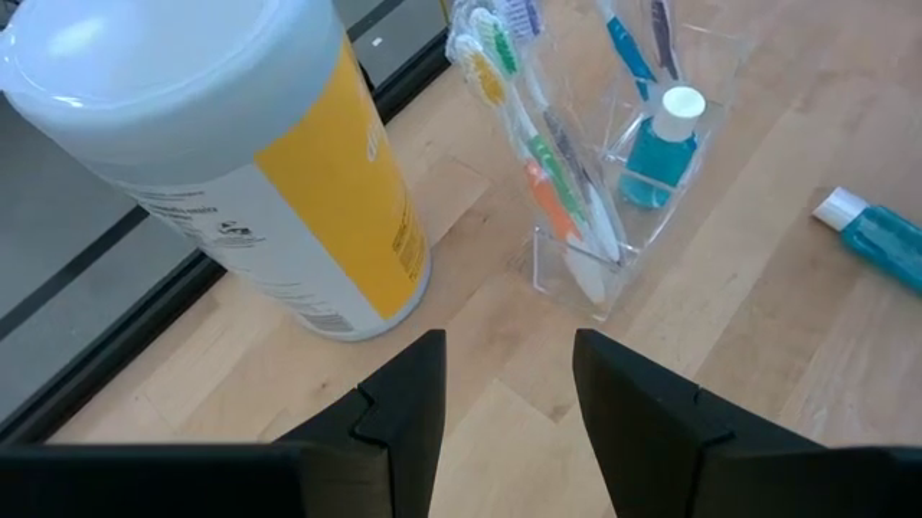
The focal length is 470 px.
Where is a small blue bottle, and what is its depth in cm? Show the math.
Location: (882, 236)
Edges: (864, 257), (893, 212)
Span in the image = √((893 - 864)² + (257 - 212)²) = 54 px
Physical span ≈ 3.3 cm
Distance from the camera = focal length × physical span / span in the image = 470 × 3.3 / 54 = 28.7 cm
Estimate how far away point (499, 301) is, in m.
0.313
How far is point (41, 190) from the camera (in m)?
1.601
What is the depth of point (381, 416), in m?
0.066
